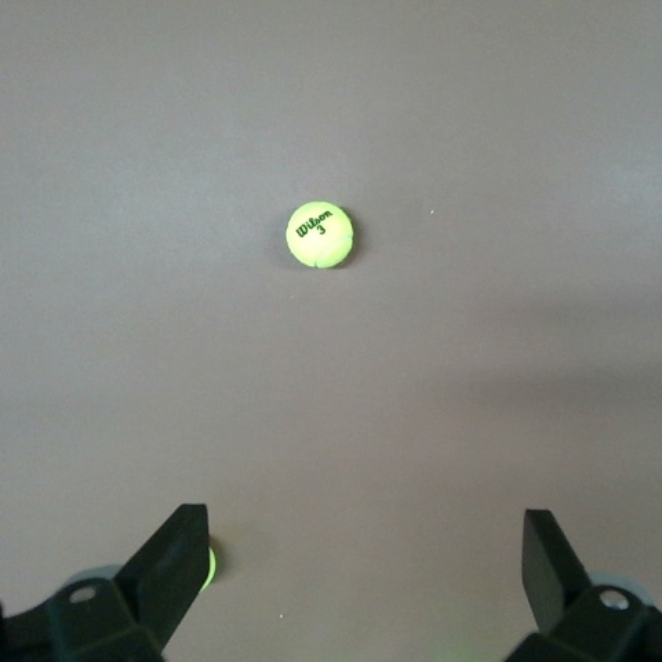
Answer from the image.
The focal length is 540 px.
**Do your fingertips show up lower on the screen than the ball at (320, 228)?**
Yes.

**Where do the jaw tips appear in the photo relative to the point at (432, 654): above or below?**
Above.

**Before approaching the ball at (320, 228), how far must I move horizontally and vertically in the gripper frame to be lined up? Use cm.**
Left by 7.0 cm and up by 13.8 cm.

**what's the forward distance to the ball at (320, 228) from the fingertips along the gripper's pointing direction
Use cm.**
Approximately 38.2 cm.

